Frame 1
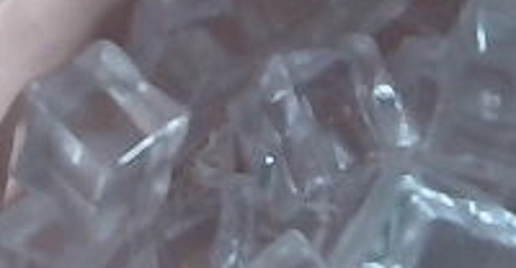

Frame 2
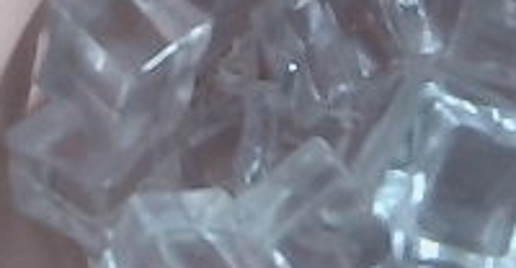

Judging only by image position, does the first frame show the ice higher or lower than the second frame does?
lower
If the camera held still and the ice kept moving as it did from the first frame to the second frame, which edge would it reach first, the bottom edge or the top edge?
the top edge
